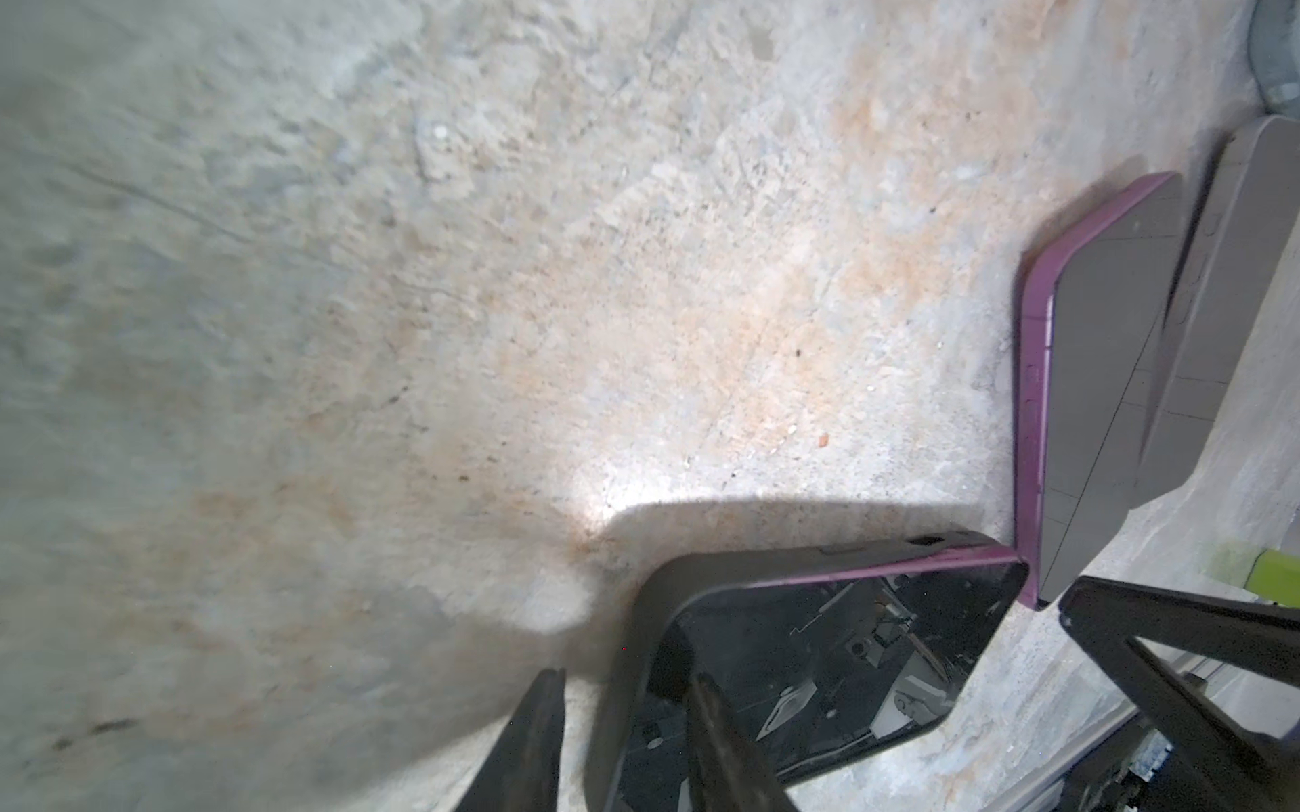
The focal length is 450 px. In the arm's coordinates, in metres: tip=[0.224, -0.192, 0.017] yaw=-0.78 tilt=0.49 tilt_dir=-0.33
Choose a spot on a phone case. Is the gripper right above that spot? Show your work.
Phone case: pixel (640, 633)
Where the gripper would land: (617, 686)
Gap right in the image ~ 0.005 m
Gap up in the image ~ 0.009 m
Image right, in the arm's axes = (cos(yaw), sin(yaw)) = (cos(-0.78), sin(-0.78)) = (0.711, -0.703)
Image up, in the arm's axes = (-sin(yaw), cos(yaw)) = (0.703, 0.711)
Move = gap right * image right + gap up * image up = 0.005 * (0.711, -0.703) + 0.009 * (0.703, 0.711) = (0.010, 0.003) m
Goal = tip + move = (0.224, -0.192) + (0.010, 0.003) = (0.234, -0.189) m
Distance to move = sqrt(0.010**2 + 0.003**2) = 0.010 m
Lined up (within 0.02 m)? 0.010 < 0.02, so yes
